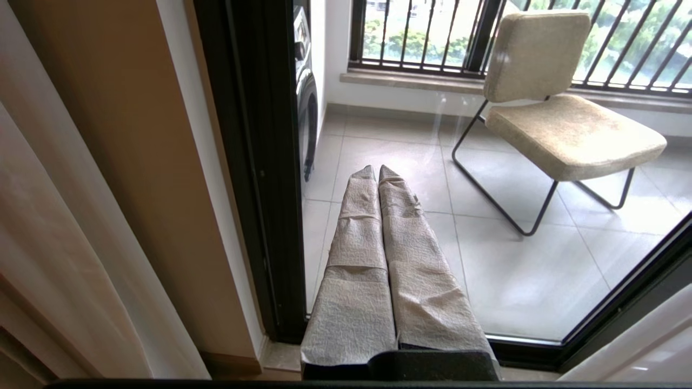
1. Compared with the surface at (120, 370), is the surface at (79, 33) farther from the camera? Yes or no?
No.
2. If I'm looking through this camera, how far away is the surface at (228, 269)? Answer in mm. Number only.
753
3. For this image, determine the depth of the surface at (193, 46). Answer in mm. Number only.
490
4. distance camera the surface at (178, 229)
Answer in mm. Number only.
673
5. For the log: distance between the surface at (79, 33) and the surface at (48, 109)? Answer in mm. Number only.
104
6. Along the viewing direction, how far away is the surface at (263, 17)? Answer in mm. Number only.
531
7. Tell me the distance from the viewpoint to the surface at (48, 109). Answer in mm. Number only.
428
